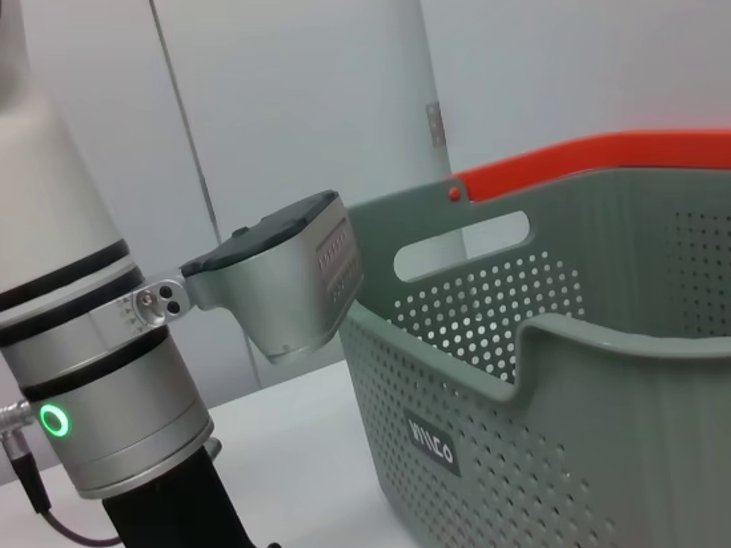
i need the depth for the spot at 144,341
(A) 31.3 cm (B) 16.6 cm
(A) 31.3 cm
what depth is the spot at 670,313 at
(A) 80.9 cm (B) 56.8 cm
(B) 56.8 cm
What depth would a depth sensor at the camera report for the spot at 161,307?
(A) 31.5 cm (B) 18.0 cm
(A) 31.5 cm
Depth estimate for the spot at 392,87, please.
(A) 80.5 cm (B) 51.9 cm
(A) 80.5 cm
How far is the spot at 434,476 from where the picture was taken?
(A) 21.7 cm (B) 11.7 cm (C) 75.1 cm (D) 40.4 cm
(D) 40.4 cm
Let me know the depth of the spot at 253,452.
(A) 100.3 cm (B) 28.7 cm (C) 66.1 cm (D) 43.5 cm
(C) 66.1 cm
Compute the depth of the spot at 92,0 in camera coordinates.
(A) 37.6 cm (B) 69.9 cm (C) 20.2 cm (D) 130.0 cm
(B) 69.9 cm
